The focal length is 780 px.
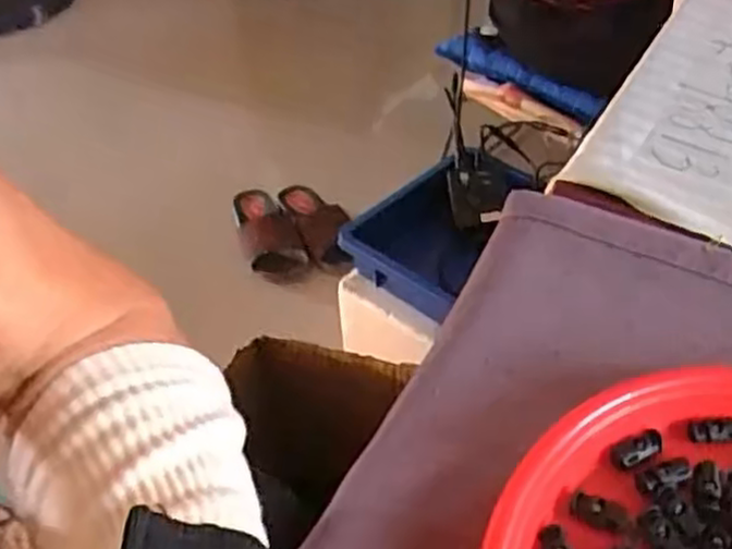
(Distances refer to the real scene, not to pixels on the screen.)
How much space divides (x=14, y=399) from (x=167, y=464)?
66 mm

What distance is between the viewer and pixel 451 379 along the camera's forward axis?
42.9cm

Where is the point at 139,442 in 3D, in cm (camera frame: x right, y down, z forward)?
(-6.9, 5.3, 27.0)

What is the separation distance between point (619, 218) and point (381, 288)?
442 mm

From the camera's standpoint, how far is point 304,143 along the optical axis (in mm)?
1946

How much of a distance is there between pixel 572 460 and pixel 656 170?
0.283 meters

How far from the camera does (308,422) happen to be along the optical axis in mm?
762

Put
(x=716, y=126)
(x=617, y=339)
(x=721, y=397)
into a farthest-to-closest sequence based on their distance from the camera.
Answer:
(x=716, y=126), (x=617, y=339), (x=721, y=397)

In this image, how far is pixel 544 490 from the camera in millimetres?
362

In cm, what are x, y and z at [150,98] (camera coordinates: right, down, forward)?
(-50.2, -42.9, 200.2)

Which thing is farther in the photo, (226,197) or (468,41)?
(226,197)

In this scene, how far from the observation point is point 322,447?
2.480 ft

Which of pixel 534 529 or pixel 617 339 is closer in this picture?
pixel 534 529

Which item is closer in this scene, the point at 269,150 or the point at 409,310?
the point at 409,310

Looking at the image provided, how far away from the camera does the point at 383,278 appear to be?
924mm

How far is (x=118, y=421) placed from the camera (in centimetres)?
27.6

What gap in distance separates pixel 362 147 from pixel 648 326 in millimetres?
1492

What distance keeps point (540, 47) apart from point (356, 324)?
1.615 feet

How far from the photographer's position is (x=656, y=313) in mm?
458

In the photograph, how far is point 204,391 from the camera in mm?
300

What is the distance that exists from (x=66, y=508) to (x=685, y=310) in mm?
346

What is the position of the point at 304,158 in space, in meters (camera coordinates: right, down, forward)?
(-0.141, -0.288, 1.974)

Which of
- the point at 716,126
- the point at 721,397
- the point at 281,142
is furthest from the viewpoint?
the point at 281,142
